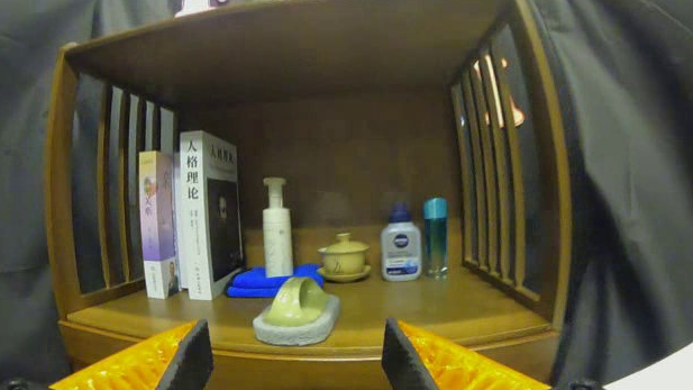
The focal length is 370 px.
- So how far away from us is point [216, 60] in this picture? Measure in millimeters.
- Roughly 434mm.
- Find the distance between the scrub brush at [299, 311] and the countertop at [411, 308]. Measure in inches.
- Roughly 6.0in.
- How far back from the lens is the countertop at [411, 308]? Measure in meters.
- It's about 0.412m away.
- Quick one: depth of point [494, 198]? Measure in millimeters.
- I'd say 478mm.
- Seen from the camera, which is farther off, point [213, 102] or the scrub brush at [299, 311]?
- Point [213, 102] is further away.
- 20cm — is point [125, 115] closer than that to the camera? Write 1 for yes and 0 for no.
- 0
